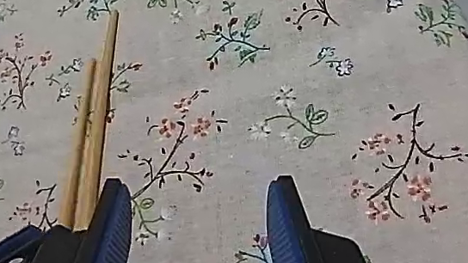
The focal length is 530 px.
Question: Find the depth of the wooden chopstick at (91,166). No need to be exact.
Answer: 0.29 metres, roughly.

